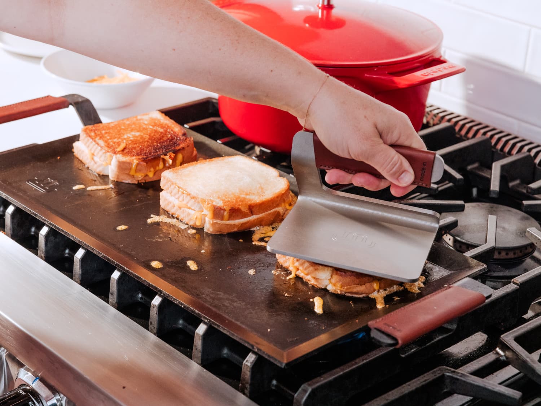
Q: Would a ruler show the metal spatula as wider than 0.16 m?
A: No
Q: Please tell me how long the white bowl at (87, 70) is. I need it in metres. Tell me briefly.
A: Best guess, 0.141 m.
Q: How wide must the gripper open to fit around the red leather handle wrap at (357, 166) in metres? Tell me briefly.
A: About 0.030 m.
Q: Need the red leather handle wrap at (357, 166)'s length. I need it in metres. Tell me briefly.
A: Around 0.104 m, longest side.
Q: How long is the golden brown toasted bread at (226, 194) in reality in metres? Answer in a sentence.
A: It comes to about 0.131 m.
